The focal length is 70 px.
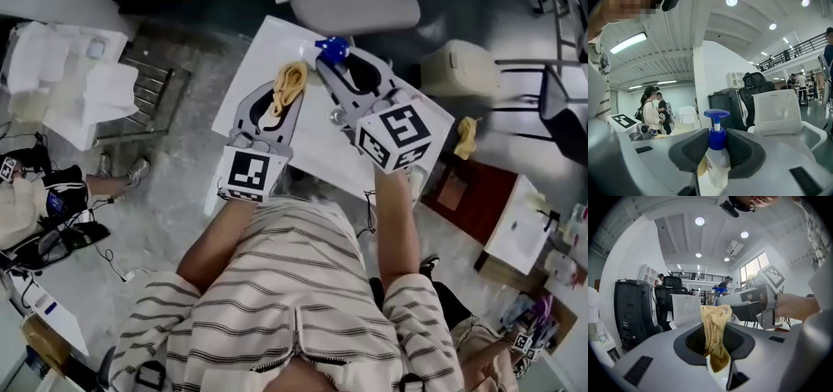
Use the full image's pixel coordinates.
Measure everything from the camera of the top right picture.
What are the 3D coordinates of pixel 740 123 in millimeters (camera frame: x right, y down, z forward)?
(561, 483, 1131)

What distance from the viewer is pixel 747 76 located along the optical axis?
0.74 metres

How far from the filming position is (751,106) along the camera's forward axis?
82.8 centimetres

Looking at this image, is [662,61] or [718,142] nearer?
[718,142]

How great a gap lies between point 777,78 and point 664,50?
761.3cm

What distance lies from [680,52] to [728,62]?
6.296ft

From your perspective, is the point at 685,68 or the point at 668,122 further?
the point at 685,68

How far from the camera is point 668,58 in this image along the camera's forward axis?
6.821 ft

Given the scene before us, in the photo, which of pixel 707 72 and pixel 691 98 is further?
pixel 691 98

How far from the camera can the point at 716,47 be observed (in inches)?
99.97

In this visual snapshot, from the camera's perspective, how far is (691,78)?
4.27m

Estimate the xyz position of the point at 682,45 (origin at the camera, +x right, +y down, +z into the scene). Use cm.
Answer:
(-87.1, -154.6, 162.7)

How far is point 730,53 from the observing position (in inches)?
106.44

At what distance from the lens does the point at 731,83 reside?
2.41 meters

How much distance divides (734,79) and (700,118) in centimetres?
189.9

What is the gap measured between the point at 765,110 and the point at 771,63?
19.776 feet

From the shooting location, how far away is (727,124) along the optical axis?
3.552ft
